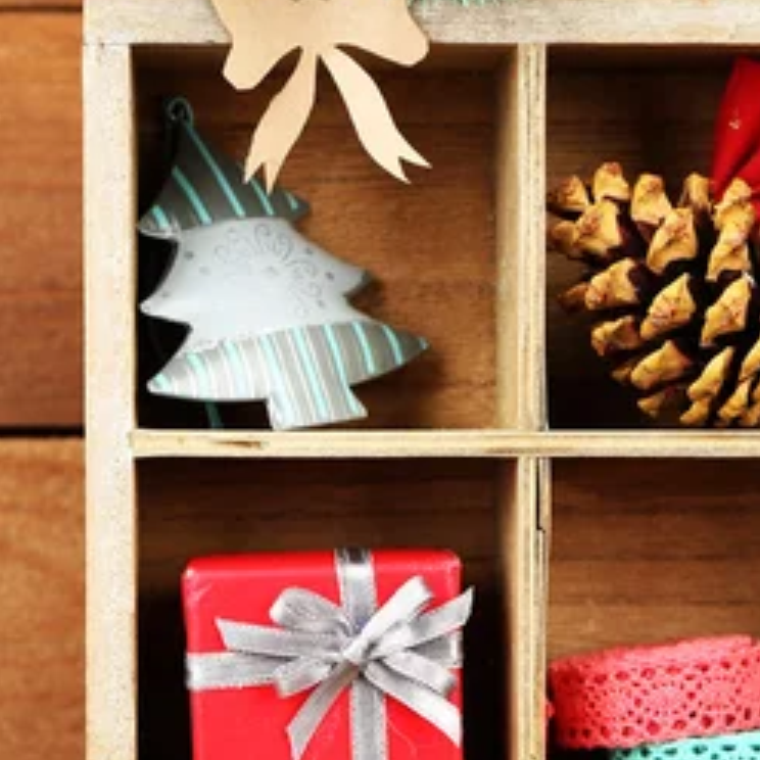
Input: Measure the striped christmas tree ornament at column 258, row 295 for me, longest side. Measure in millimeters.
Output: 86 millimetres.
